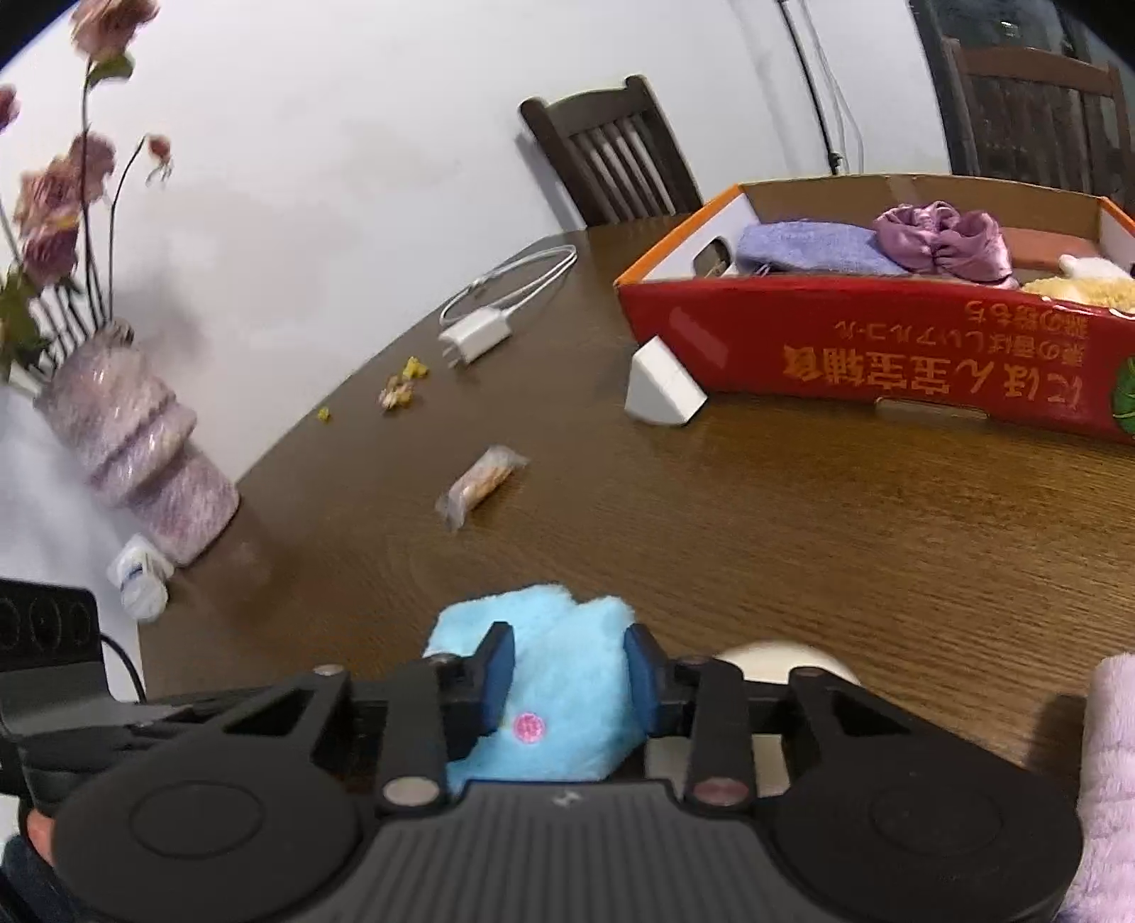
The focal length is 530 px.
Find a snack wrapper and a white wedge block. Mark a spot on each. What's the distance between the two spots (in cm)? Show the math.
Snack wrapper: pixel (482, 483), depth ≈ 28.6 cm
White wedge block: pixel (659, 391), depth ≈ 26.4 cm
Difference across the image ≈ 10.4 cm
Depth difference = 28.6 − 26.4 = 2.2 cm
Straight-line distance = √(difference across the image² + depth difference²) = √(10.4² + 2.2²) = 10.6 cm
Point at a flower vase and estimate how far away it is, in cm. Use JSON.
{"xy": [135, 454], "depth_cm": 35.2}
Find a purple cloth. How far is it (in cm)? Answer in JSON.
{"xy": [809, 245], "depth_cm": 31.6}
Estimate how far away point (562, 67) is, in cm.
72.4
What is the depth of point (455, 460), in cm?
34.2
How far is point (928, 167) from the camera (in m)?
1.13
